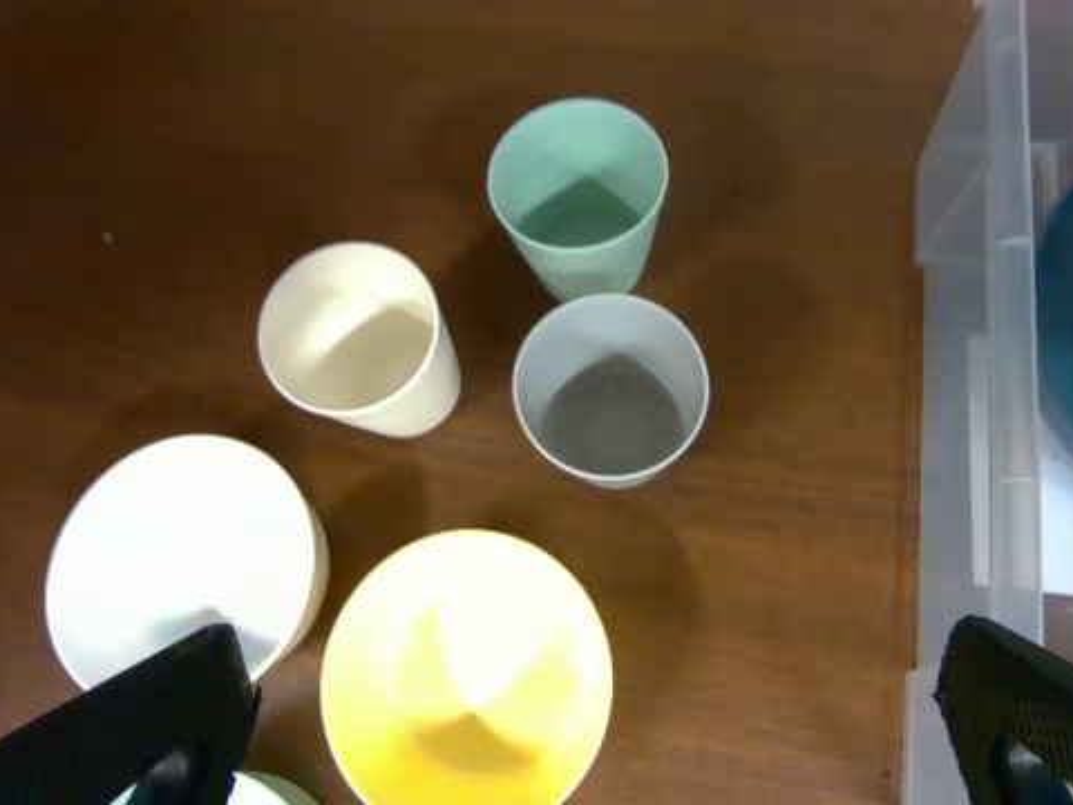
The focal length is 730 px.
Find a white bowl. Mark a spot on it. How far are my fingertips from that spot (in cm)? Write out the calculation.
Where the fingertips would meet: pixel (595, 662), depth: about 9.5 cm
White bowl: pixel (191, 548), depth: about 36.3 cm
Forward = object depth - fingertip depth = 36.3 - 9.5 = 26.8 cm
Right of the fingertips: about -20.6 cm
Down from the fingertips: about 3.9 cm
Straight-line distance = sqrt(forward^2 + right^2 + down^2) = sqrt(26.8^2 + (-20.6)^2 + 3.9^2) = 34.0 cm
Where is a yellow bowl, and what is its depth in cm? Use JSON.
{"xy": [463, 696], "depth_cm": 33.4}
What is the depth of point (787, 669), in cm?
33.2
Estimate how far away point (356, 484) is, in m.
0.370
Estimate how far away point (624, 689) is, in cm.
33.5
